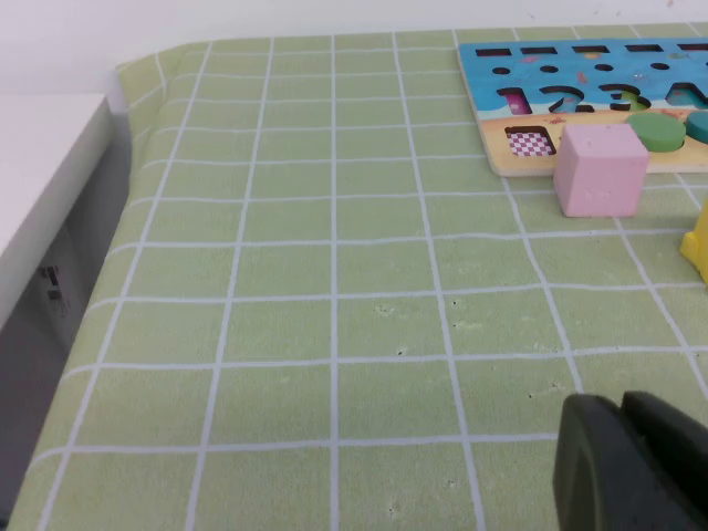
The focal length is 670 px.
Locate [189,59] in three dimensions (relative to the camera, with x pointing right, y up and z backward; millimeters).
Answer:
(-134, 170, -542)

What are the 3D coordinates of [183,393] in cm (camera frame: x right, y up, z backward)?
(-7.1, -5.0, -27.7)

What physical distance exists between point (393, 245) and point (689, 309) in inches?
5.64

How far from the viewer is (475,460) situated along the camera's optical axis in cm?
25.0

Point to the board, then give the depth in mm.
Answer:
(587, 55), 500 mm

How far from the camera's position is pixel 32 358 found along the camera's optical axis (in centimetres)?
61.4

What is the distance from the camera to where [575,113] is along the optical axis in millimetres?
434

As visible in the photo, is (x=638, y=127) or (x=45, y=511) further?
(x=638, y=127)

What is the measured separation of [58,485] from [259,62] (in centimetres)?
38.2

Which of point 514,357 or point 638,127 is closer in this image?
point 514,357

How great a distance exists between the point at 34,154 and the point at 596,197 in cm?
37.8

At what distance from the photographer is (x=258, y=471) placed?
0.248 metres

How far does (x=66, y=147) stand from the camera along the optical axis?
49.0cm

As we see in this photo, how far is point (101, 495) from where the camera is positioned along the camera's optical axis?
0.791ft

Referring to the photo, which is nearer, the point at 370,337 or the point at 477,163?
the point at 370,337

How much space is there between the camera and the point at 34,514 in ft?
0.771

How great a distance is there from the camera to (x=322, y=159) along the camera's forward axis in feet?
1.392

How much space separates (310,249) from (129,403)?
0.400 ft
